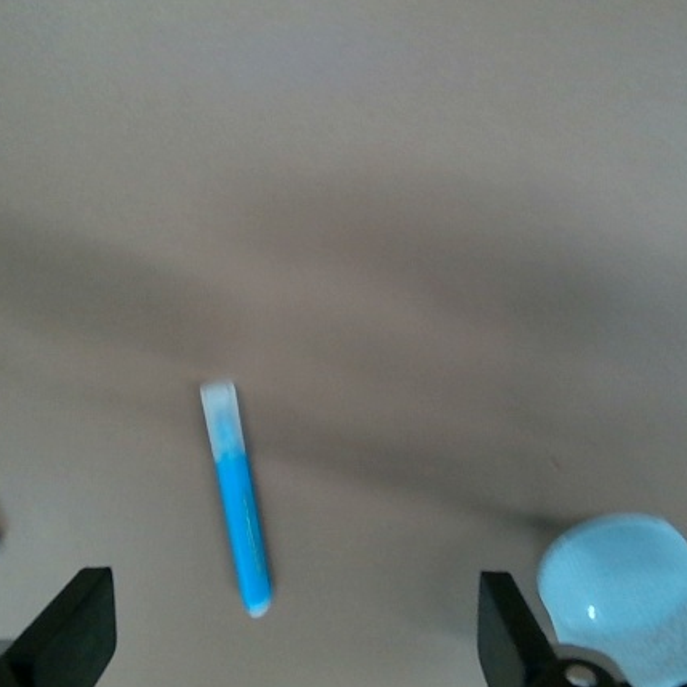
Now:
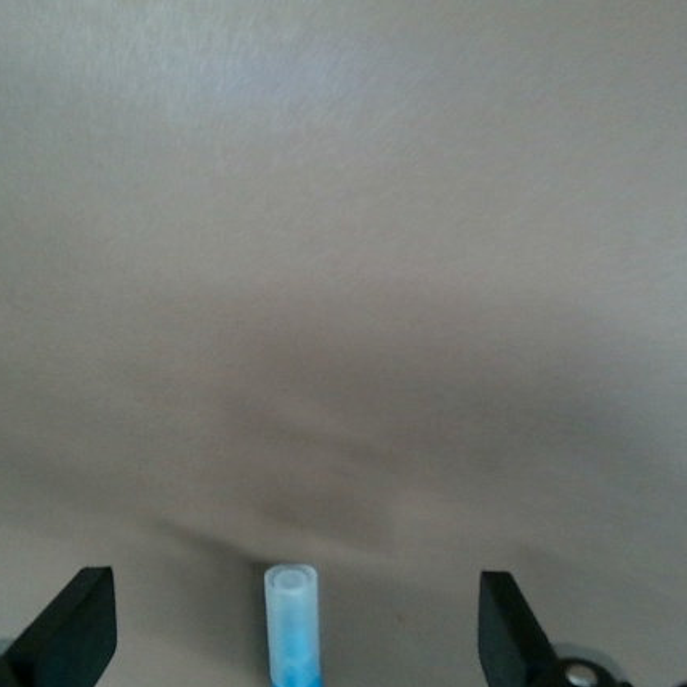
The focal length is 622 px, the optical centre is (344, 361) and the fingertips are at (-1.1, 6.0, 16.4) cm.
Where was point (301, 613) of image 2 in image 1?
[227, 411]
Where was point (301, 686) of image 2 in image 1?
[232, 457]
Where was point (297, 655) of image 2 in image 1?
[227, 438]
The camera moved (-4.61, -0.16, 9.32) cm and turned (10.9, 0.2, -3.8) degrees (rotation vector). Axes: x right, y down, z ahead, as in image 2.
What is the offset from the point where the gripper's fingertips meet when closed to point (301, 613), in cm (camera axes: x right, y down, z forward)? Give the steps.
In image 1: (227, 411)
Lens distortion: small
Without the rotation = (227, 411) rotated by (-10.9, -0.2, 3.8) degrees = (214, 525)
Shift in y = 525 − 613 = -88 px
Pixels from centre = 525 − 361 = 164 px
Depth = (focal length × move down − pixels from centre × move ahead) / shift = (622 × (-0.16) − 164 × 9.32) / (-88) = (-99.52 − 1528.48) / (-88) = -1628 / (-88) = 18.5 cm
Right of the camera = (x − centre x) × depth / focal length = (301 − 344) × 18.5 / 622 = -1.3 cm
Down from the camera = (y − centre y) × depth / focal length = (613 − 361) × 18.5 / 622 = 7.5 cm
Offset = (right, down, depth) − fingertips = (-1.3, 7.5, 18.5) − (-1.1, 6.0, 16.4) = (-0.2, 1.5, 2.1) cm
If I closed now, would that point be between the fingertips? no
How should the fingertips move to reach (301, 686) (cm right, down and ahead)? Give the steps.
In image 1: (232, 457)
Lens distortion: small
Without the rotation = (232, 457) rotated by (-10.9, -0.2, 3.8) degrees = (214, 575)
Shift in y = 575 − 686 = -111 px
Pixels from centre = 575 − 361 = 214 px
Depth = (focal length × move down − pixels from centre × move ahead) / shift = (622 × (-0.16) − 214 × 9.32) / (-111) = (-99.52 − 1994.48) / (-111) = -2094 / (-111) = 18.9 cm
Right of the camera = (x − centre x) × depth / focal length = (301 − 344) × 18.9 / 622 = -1.3 cm
Down from the camera = (y − centre y) × depth / focal length = (686 − 361) × 18.9 / 622 = 9.9 cm
Offset = (right, down, depth) − fingertips = (-1.3, 9.9, 18.9) − (-1.1, 6.0, 16.4) = (-0.2, 3.9, 2.5) cm
If I closed now, would that point be between the fingertips? no
